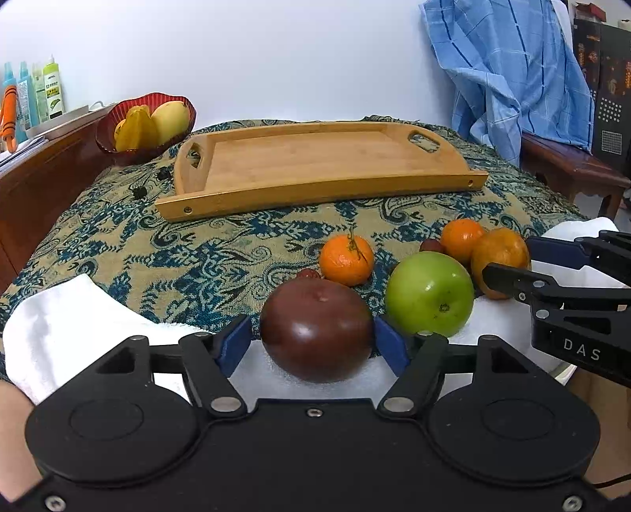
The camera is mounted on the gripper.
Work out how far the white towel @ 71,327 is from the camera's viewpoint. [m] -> 0.154m
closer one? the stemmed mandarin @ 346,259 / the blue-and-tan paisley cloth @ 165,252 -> the stemmed mandarin
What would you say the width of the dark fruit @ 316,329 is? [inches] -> 2.3in
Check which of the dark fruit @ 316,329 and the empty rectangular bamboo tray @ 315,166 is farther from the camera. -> the empty rectangular bamboo tray
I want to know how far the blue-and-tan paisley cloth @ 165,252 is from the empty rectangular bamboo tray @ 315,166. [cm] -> 20.6cm
